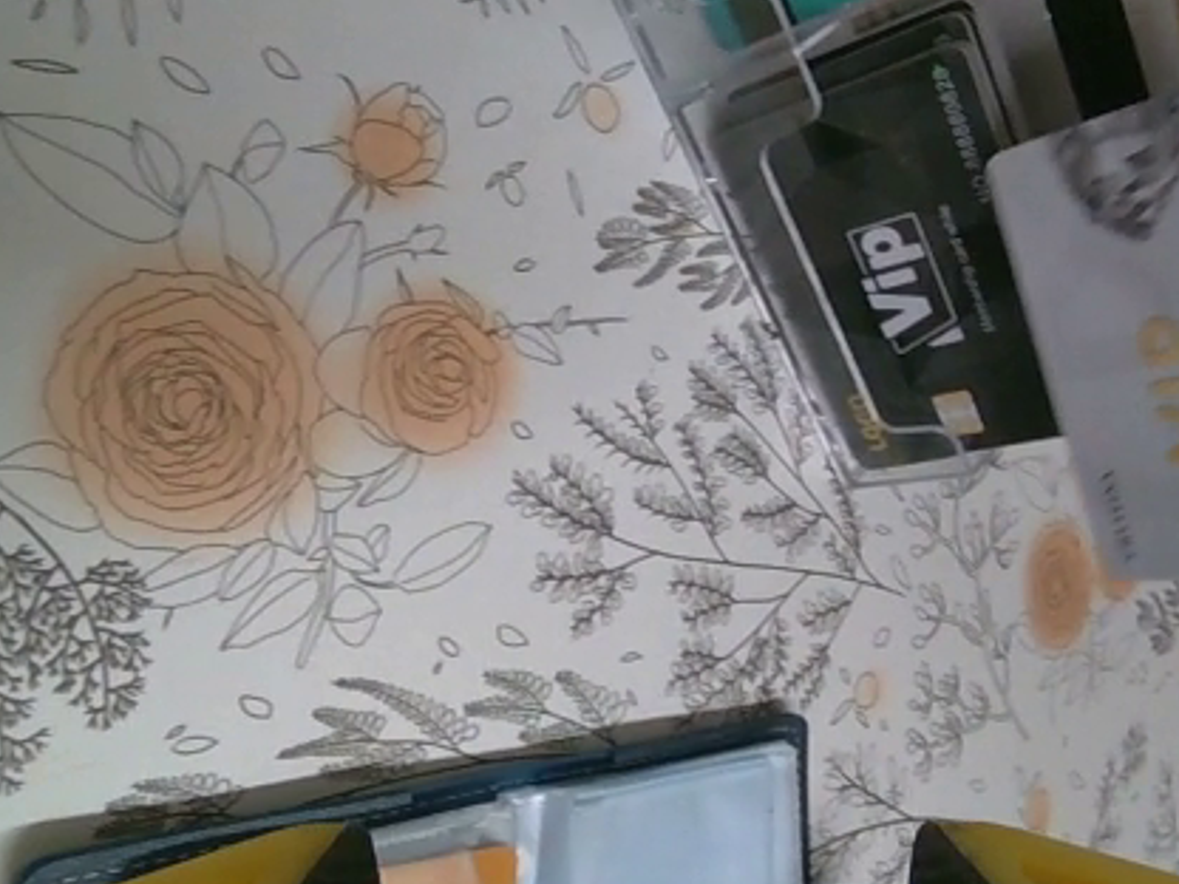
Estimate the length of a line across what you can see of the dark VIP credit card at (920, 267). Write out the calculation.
Actual span ≈ 9.0 cm
Edges: (858, 43), (972, 450)
Apparent span = √((972 − 858)² + (450 − 43)²) = 423 px
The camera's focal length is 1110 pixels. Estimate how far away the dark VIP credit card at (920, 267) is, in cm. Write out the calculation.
Distance = focal length × actual span ÷ apparent span = 1110 × 9.0 ÷ 423 = 23.6 cm
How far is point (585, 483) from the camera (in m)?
0.210
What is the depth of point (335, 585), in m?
0.176
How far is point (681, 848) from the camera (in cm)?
21.2
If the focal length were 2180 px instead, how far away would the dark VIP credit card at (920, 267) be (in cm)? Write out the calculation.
Distance = focal length × actual span ÷ apparent span = 2180 × 9.0 ÷ 423 = 46.4 cm
